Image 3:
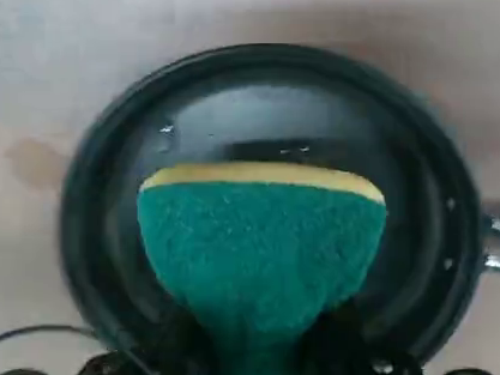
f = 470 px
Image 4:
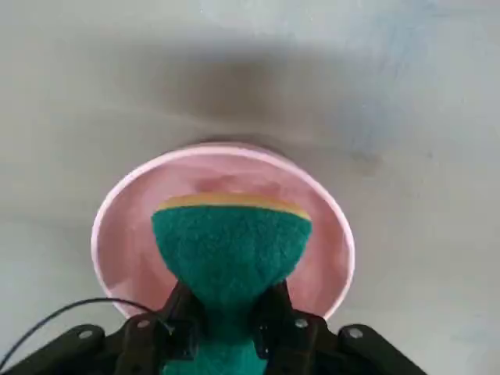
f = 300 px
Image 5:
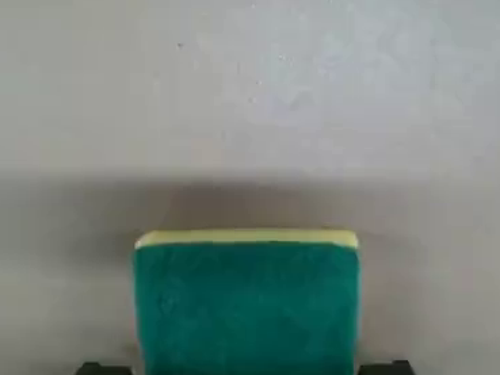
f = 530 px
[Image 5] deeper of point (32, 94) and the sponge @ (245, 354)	point (32, 94)
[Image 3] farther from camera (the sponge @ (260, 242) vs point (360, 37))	point (360, 37)
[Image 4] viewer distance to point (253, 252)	12.0 centimetres
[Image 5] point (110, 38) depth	17.3 centimetres
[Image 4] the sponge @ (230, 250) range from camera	11.9 centimetres
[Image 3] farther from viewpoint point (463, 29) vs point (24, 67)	point (24, 67)
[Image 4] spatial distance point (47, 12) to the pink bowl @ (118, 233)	11.8 centimetres
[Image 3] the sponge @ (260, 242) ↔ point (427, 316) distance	10.8 centimetres
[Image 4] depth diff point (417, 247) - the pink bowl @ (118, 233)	4.9 centimetres
